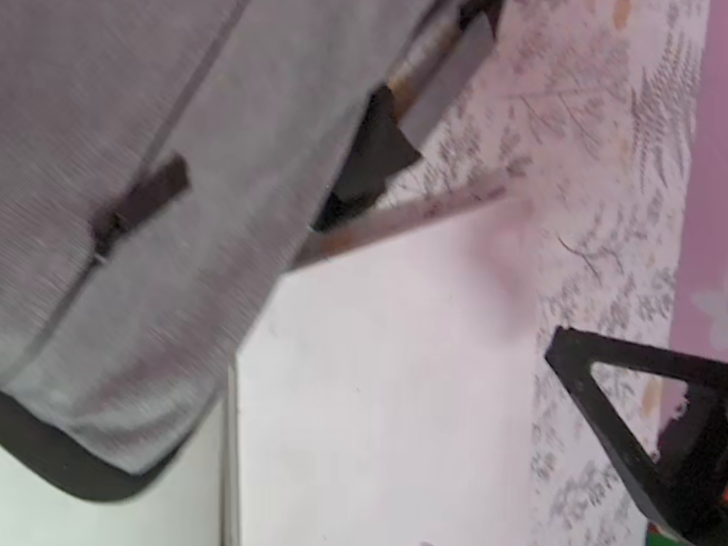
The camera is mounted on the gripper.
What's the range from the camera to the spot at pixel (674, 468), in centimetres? Roughly 31cm.
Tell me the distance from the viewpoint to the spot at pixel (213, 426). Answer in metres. Roughly 0.26m from the viewpoint.
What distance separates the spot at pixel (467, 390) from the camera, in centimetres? 40cm from the camera.
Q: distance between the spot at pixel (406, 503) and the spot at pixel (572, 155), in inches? Just about 8in.
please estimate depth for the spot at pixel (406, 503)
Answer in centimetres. Looks like 37cm.
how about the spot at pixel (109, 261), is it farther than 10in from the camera No.
